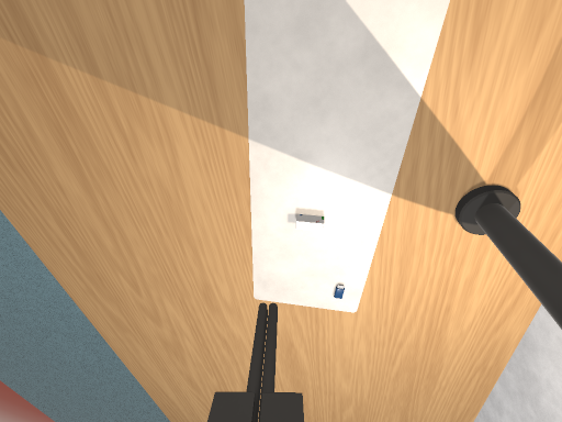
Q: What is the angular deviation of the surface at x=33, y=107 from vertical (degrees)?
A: 90
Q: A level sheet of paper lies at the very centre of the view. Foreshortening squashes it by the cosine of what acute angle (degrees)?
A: 34
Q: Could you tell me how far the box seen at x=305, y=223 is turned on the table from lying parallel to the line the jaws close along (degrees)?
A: 2
